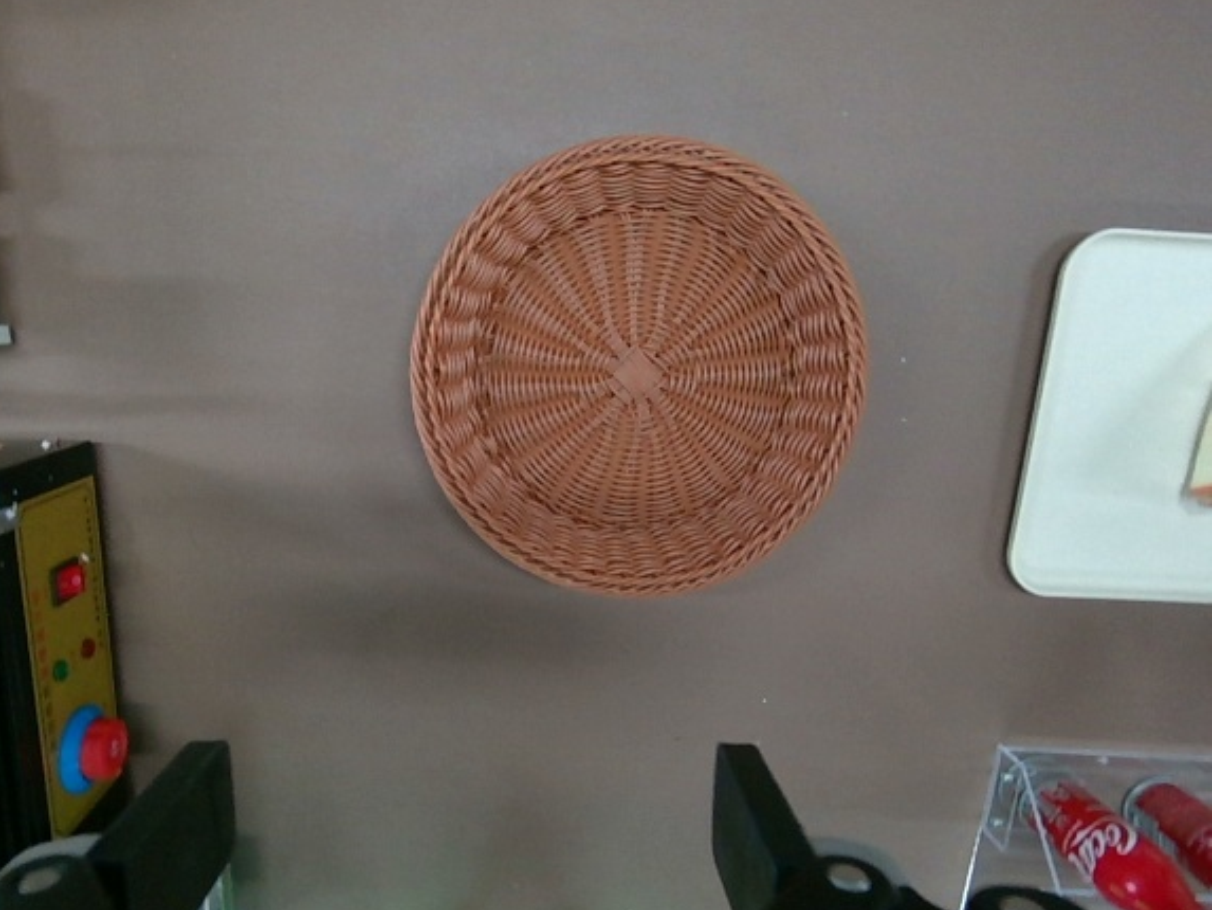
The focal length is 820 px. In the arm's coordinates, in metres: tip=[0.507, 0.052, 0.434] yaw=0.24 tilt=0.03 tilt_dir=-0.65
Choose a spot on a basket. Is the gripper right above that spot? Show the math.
Basket: pixel (639, 365)
Going straight down, the gripper lands at: (508, 456)
Offset right in the picture ≈ 0.091 m
Offset up in the picture ≈ 0.062 m
Picture right, in the arm's axes = (cos(yaw), sin(yaw)) = (cos(0.24), sin(0.24)) = (0.971, 0.238)
Picture up, in the arm's axes = (-sin(yaw), cos(yaw)) = (-0.238, 0.971)
Move = offset right × picture right + offset up × picture up = 0.091 × (0.971, 0.238) + 0.062 × (-0.238, 0.971) = (0.074, 0.082) m
New position = tip + move = (0.507, 0.052) + (0.074, 0.082) = (0.581, 0.134) m
Length of the move = √(0.074² + 0.082²) = 0.110 m
Lined up (within 0.02 m)? 0.110 ≥ 0.02, so no
